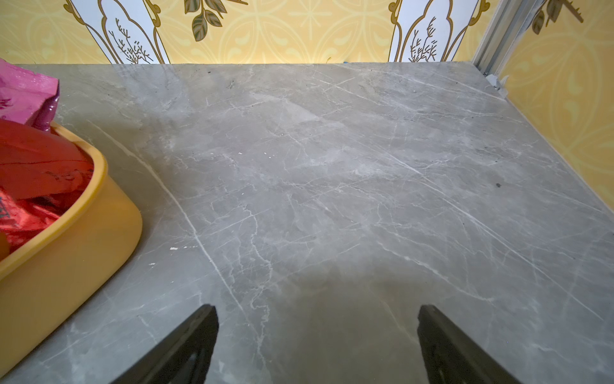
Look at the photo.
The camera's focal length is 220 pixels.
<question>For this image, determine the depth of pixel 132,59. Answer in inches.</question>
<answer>Its depth is about 17.0 in.</answer>
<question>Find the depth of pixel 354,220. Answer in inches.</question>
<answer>About 7.7 in.</answer>
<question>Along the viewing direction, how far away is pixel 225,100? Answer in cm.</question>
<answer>The depth is 32.4 cm.</answer>
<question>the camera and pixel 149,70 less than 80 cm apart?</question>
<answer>yes</answer>
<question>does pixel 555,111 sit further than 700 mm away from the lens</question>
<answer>no</answer>
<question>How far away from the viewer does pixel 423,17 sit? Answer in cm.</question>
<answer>About 37.2 cm from the camera.</answer>
